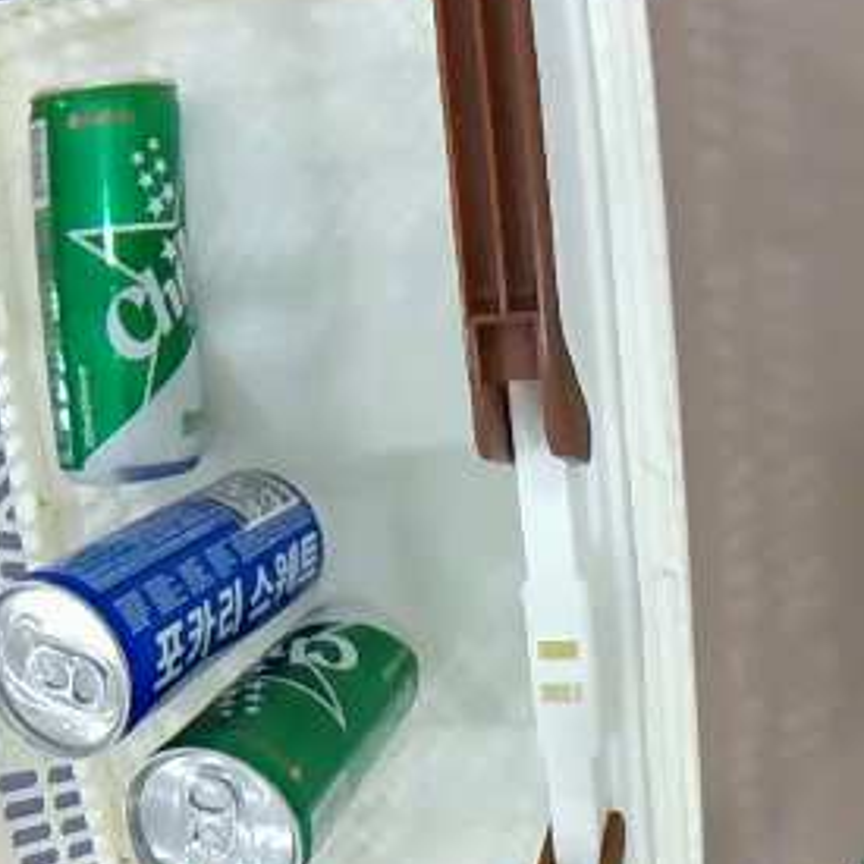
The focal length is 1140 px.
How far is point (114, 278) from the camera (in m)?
0.34
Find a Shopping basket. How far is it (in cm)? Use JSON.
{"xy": [475, 117], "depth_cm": 15.4}
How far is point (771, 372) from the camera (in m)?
0.35
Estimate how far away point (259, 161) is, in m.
0.37
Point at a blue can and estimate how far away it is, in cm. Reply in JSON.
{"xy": [152, 607], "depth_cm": 29.6}
